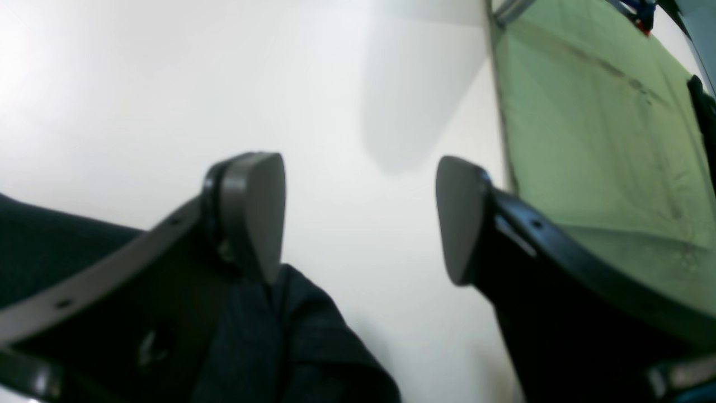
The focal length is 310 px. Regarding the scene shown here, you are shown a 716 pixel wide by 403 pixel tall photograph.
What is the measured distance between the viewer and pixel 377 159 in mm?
233

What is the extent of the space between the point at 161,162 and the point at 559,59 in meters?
0.46

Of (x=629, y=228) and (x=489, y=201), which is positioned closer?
(x=489, y=201)

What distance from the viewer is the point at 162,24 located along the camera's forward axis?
0.628 ft

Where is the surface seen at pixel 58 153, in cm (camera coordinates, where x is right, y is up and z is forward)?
(-15.1, 2.4, 15.2)

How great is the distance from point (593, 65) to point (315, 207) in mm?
479

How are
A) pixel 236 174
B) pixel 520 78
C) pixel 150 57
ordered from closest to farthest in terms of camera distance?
pixel 236 174, pixel 150 57, pixel 520 78

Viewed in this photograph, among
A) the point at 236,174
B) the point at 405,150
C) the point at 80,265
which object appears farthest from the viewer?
the point at 405,150

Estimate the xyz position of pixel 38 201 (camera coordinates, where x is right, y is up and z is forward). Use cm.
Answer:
(-15.2, 0.0, 14.4)

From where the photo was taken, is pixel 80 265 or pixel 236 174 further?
pixel 80 265

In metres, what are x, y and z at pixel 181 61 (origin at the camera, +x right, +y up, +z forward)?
(-0.110, 0.087, 0.190)

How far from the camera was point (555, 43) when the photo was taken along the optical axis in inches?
15.82

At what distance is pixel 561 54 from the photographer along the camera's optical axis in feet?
1.32

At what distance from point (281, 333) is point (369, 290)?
0.06 metres

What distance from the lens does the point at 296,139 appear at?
0.21 meters

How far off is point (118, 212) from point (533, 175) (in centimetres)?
33.2

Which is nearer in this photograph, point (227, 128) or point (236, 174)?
point (236, 174)

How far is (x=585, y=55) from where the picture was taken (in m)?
0.43

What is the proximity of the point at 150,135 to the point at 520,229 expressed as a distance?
0.622ft

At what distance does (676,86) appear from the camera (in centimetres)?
59.9

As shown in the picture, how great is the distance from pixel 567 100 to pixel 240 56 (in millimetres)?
375

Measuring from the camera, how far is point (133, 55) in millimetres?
179

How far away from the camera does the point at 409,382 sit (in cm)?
19.5
